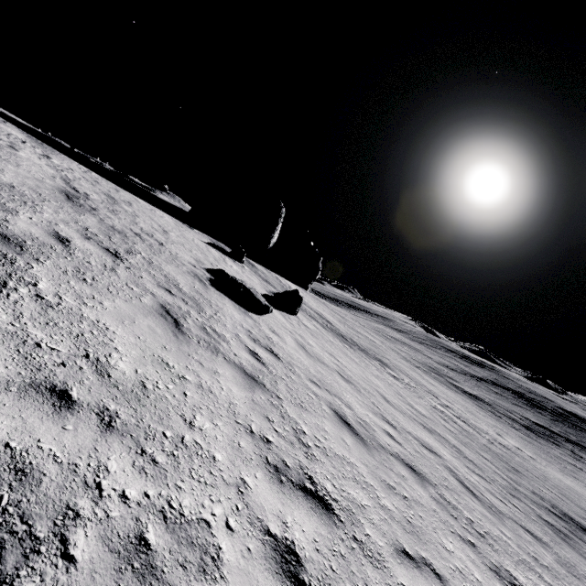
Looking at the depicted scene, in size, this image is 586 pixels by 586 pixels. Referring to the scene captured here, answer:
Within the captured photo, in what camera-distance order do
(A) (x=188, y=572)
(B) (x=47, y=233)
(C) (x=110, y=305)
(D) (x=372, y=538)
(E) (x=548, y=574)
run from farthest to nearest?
(E) (x=548, y=574), (B) (x=47, y=233), (C) (x=110, y=305), (D) (x=372, y=538), (A) (x=188, y=572)

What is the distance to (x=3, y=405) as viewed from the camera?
2.06 metres

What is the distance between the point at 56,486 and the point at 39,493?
9cm

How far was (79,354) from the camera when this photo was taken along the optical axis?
2965mm

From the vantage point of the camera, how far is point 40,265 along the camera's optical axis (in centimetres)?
401

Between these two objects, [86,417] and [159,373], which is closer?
[86,417]

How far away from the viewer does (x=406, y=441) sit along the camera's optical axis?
309 inches

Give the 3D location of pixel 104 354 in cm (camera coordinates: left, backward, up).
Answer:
(206, -321, -68)

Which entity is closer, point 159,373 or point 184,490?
point 184,490

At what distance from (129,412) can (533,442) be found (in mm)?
30988

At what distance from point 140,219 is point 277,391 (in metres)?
9.93

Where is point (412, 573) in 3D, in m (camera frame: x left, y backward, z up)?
(-1.34, -3.29, -3.16)

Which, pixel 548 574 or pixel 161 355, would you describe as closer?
pixel 161 355

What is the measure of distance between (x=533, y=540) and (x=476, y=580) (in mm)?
4890

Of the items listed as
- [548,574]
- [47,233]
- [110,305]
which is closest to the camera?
[110,305]

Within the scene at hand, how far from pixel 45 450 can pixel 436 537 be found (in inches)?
204

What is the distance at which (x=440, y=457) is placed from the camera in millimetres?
8680

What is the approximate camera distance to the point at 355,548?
305cm

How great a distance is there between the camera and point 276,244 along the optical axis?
33.5 m

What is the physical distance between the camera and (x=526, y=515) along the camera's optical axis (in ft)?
27.9

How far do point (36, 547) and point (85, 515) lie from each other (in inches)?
10.7

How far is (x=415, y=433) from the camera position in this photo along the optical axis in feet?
30.8

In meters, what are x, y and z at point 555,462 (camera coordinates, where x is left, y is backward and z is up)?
(-18.28, -20.42, -11.84)
